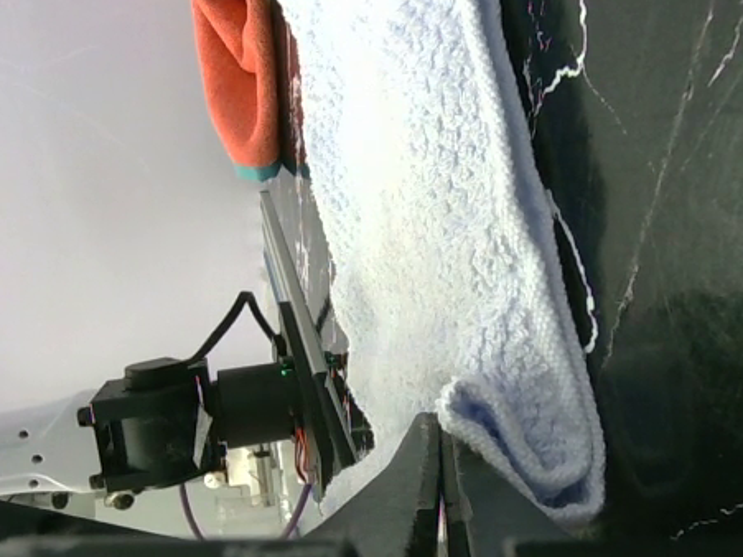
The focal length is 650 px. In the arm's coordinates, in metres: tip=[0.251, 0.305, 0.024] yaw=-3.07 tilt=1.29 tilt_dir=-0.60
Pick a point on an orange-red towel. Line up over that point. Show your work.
Orange-red towel: at (231, 7)
Going straight down, the gripper lands at: (505, 420)
Gap right in the image ≈ -0.406 m
Gap up in the image ≈ 0.187 m
Image right, in the arm's axes = (cos(yaw), sin(yaw)) = (cos(-3.07), sin(-3.07)) = (-0.997, -0.072)
Image up, in the arm's axes = (-sin(yaw), cos(yaw)) = (0.072, -0.997)
Move = gap right × image right + gap up × image up = -0.406 × (-0.997, -0.072) + 0.187 × (0.072, -0.997) = (0.418, -0.157) m
Target = tip + move = (0.251, 0.305) + (0.418, -0.157) = (0.669, 0.148) m
Length of the move = √(0.418² + (-0.157)²) = 0.447 m
Lined up already (within 0.02 m)? 0.447 ≥ 0.02, so no
